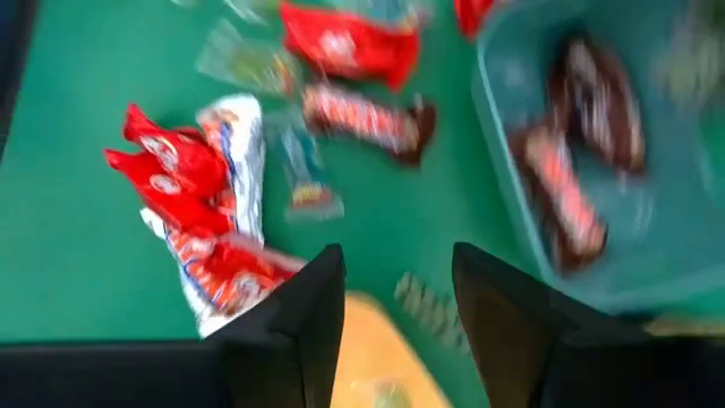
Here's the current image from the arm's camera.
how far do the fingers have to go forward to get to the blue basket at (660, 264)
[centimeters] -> Approximately 7.1 cm
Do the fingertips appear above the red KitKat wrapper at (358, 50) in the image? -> No
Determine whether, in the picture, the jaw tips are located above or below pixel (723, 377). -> Above
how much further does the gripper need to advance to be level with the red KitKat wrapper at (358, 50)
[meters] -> Approximately 0.139 m
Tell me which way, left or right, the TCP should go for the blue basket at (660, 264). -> Right
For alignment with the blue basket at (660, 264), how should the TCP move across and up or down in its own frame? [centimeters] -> Right 14.5 cm, down 4.2 cm
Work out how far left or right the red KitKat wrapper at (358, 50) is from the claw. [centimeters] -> Left 1.3 cm
